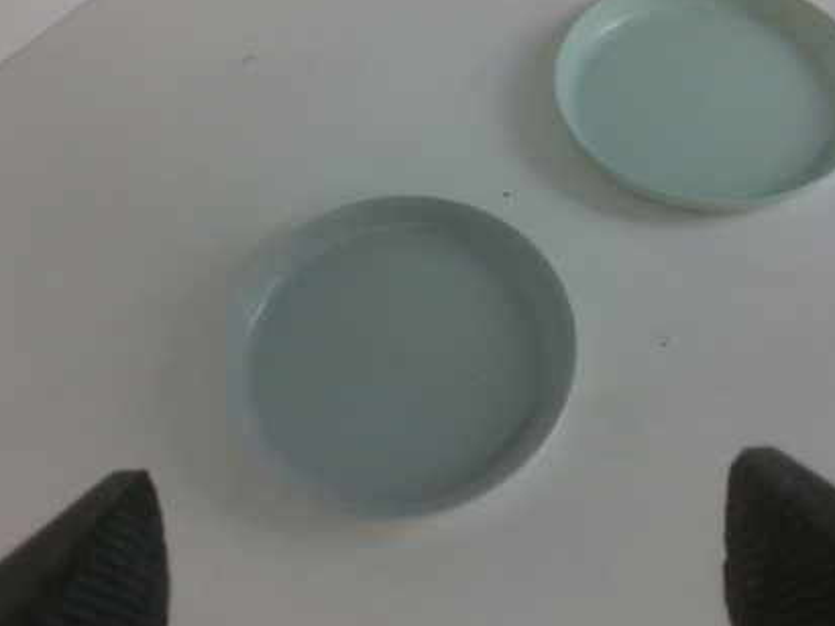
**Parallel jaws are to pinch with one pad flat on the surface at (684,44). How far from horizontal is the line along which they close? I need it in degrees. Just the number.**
86

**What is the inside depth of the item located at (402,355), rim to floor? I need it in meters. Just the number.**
0.019

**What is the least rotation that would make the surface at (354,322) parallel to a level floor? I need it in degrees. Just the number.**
3

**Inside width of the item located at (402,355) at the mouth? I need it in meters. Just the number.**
0.181

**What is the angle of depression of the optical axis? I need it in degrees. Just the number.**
56

